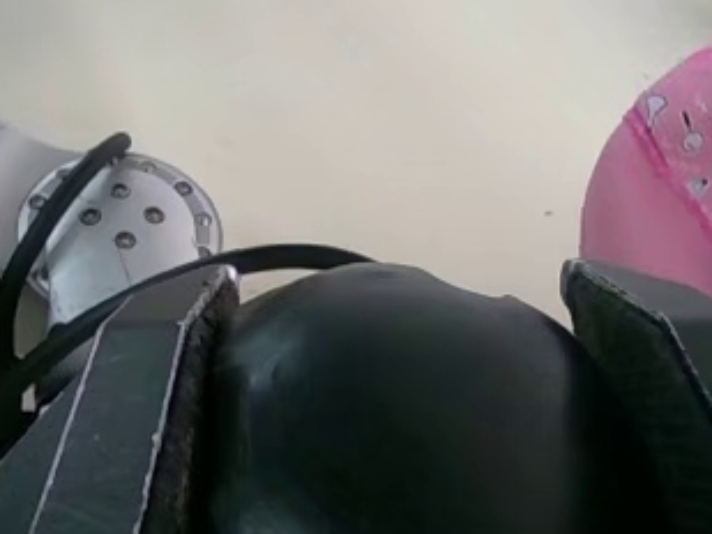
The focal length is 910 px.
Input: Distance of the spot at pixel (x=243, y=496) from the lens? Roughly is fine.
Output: about 70 mm
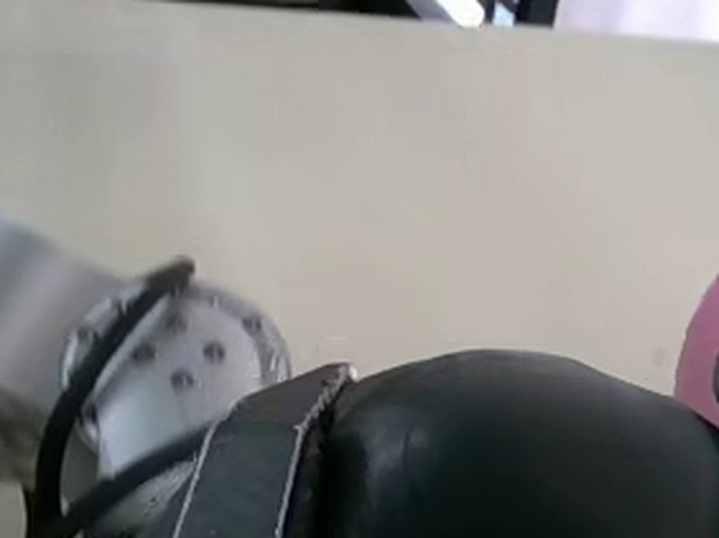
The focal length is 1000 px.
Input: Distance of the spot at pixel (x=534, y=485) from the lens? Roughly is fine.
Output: about 70 mm
